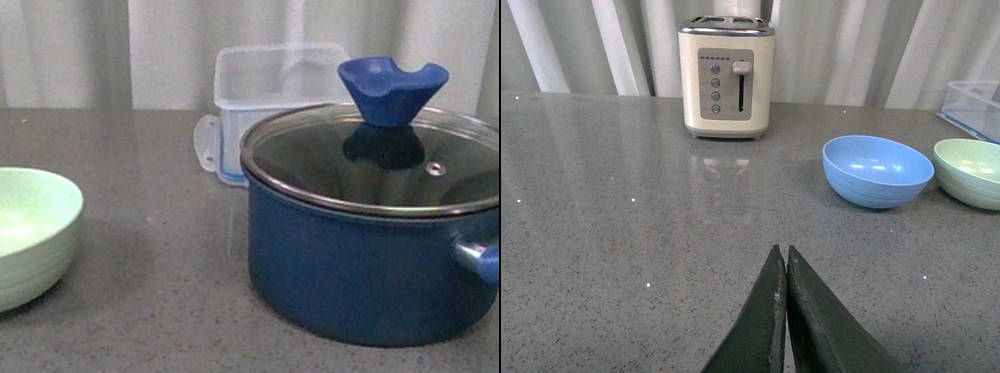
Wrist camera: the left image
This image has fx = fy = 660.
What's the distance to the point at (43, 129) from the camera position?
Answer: Depth: 69.0 centimeters.
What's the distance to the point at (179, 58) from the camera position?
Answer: Depth: 74.1 centimeters.
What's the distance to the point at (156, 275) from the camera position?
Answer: Depth: 42.2 centimeters.
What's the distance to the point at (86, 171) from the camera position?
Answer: Depth: 58.9 centimeters.
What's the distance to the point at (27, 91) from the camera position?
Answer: Depth: 76.7 centimeters.
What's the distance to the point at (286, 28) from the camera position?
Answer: Depth: 72.5 centimeters.
